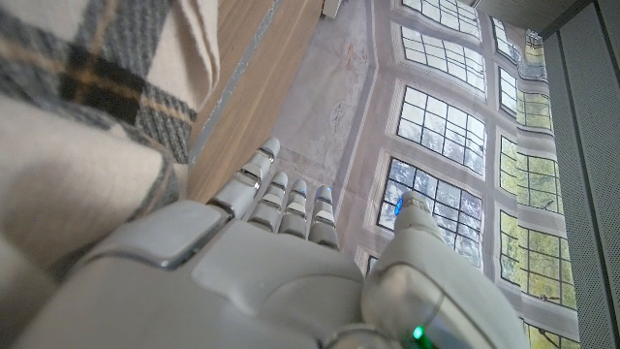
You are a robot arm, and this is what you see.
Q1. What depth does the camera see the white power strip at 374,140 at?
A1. No white power strip in view.

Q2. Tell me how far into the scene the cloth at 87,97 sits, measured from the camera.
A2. ~9.0 centimetres.

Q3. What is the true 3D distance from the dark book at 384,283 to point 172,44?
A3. Dark book not visible.

